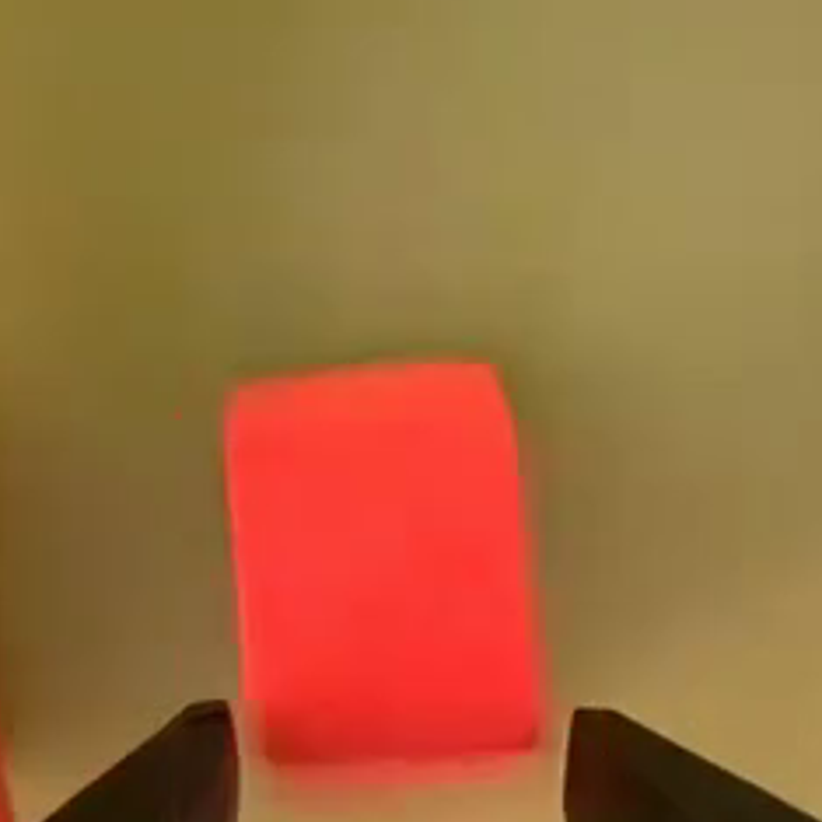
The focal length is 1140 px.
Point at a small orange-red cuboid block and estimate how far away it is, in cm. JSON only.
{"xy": [379, 564], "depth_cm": 10.3}
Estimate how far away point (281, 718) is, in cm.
10.4
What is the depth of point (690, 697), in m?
0.140
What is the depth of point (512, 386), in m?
0.120
